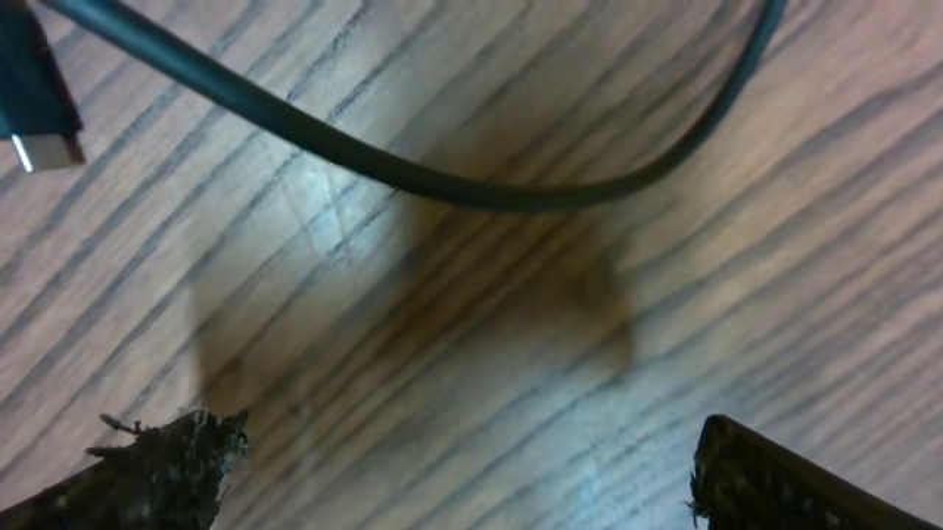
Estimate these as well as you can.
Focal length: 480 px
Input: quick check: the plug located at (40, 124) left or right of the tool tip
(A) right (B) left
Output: B
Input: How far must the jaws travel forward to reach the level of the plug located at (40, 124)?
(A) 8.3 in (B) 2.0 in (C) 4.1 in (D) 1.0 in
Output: D
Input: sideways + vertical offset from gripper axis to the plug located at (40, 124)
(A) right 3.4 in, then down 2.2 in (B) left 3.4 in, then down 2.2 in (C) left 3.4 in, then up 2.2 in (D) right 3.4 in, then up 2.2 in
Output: C
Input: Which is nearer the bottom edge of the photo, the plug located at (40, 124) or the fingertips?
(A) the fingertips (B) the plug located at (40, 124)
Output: A
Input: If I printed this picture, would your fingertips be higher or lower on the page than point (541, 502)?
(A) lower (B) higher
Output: B
